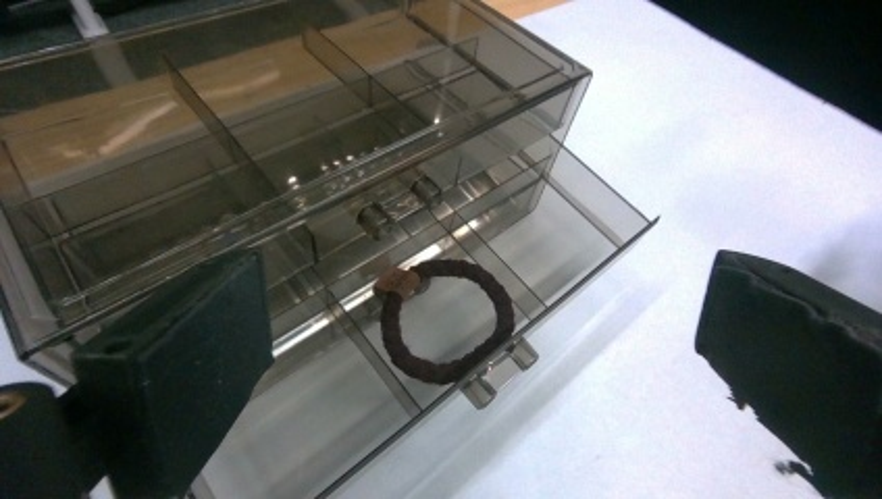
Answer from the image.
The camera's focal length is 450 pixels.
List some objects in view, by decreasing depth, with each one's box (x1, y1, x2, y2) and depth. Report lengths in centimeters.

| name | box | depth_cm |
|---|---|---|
| clear plastic drawer organizer | [0, 0, 651, 497] | 24.9 |
| dark brown hair tie | [381, 260, 514, 385] | 18.4 |

